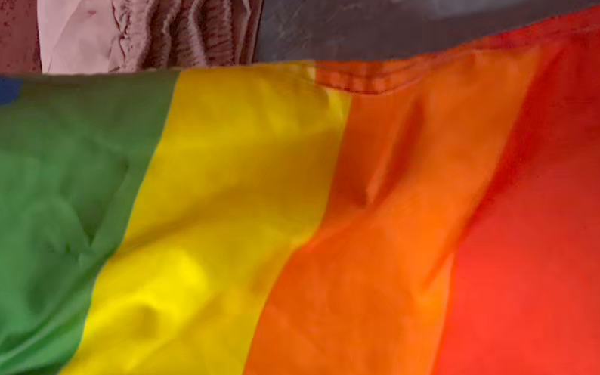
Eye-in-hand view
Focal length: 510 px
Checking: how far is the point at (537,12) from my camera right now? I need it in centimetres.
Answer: 21.6 centimetres
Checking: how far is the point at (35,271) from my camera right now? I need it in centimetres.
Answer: 16.5 centimetres
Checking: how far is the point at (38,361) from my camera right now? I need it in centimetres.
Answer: 16.6 centimetres
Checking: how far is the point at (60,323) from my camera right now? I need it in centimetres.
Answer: 16.7 centimetres
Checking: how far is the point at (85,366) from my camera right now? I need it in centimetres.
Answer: 16.6 centimetres
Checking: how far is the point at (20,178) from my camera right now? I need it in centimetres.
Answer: 16.5 centimetres
